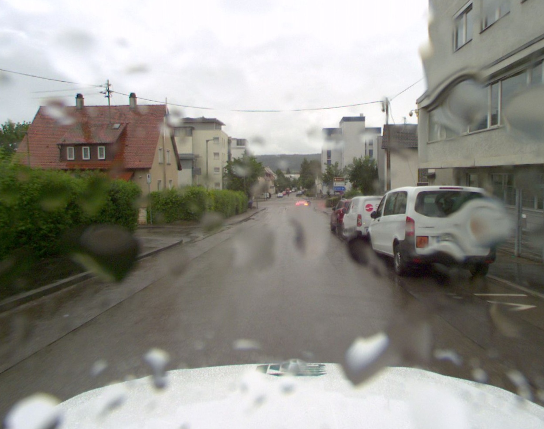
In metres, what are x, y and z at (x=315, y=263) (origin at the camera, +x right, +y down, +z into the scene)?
(1.11, 1.21, 10.74)

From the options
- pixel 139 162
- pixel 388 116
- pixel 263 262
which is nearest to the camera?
pixel 263 262

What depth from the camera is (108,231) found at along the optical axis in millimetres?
14946

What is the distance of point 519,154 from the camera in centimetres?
1433

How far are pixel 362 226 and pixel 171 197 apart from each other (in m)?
17.8

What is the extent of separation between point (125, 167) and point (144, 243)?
57.4ft

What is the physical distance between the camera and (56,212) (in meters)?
10.8

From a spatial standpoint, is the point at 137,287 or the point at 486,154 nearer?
the point at 137,287

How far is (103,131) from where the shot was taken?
3346cm

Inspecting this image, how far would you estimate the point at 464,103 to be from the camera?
21825 millimetres

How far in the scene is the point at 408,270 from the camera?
849cm

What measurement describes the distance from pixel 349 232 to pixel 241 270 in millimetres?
7200

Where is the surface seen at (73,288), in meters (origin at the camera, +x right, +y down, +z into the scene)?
(-3.79, 1.40, 8.38)

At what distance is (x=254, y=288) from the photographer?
7674 mm

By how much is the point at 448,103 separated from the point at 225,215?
2206cm

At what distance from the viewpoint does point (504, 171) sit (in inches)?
772

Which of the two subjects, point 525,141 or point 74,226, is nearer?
point 74,226

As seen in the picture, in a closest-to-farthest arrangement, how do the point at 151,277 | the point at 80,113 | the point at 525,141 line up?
the point at 151,277 → the point at 525,141 → the point at 80,113

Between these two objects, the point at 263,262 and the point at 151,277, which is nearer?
the point at 151,277

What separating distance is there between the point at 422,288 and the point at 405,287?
40cm

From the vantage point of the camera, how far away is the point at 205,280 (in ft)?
28.7

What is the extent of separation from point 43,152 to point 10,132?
109 ft

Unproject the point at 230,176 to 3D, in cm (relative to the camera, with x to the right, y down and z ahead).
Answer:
(-743, -686, 7840)
